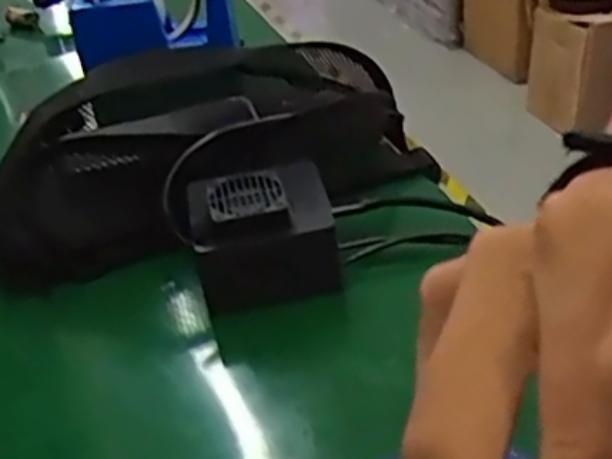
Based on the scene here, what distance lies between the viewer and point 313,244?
454mm

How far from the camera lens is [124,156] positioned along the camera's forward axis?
0.499 m

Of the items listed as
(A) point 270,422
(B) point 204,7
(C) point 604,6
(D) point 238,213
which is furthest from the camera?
(C) point 604,6

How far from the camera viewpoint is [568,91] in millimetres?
2117

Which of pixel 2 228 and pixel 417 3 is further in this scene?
pixel 417 3

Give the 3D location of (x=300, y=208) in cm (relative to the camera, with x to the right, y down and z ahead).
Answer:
(-0.3, -1.1, 46.9)

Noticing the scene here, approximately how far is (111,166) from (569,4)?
167.7 centimetres

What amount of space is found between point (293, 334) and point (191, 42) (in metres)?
0.313

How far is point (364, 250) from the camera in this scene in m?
0.487

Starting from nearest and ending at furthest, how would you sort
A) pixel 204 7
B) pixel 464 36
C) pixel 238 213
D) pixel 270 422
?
pixel 270 422
pixel 238 213
pixel 204 7
pixel 464 36

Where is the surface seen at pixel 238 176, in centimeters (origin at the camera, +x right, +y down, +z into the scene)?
(-3.7, -3.0, 47.6)

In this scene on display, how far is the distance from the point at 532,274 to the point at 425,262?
1.090 ft

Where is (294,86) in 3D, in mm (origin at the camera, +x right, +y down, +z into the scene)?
(-9, -110, 653)

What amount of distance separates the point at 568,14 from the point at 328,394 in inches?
68.06

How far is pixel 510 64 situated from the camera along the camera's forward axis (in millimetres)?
2298

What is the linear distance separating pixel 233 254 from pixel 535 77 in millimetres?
1925

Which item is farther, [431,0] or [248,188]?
[431,0]

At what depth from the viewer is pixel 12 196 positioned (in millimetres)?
508

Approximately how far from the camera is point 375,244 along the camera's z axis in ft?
1.608

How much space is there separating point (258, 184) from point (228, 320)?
0.076 meters

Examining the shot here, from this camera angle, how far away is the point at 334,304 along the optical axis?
485 millimetres

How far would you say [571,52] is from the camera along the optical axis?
2.151 metres
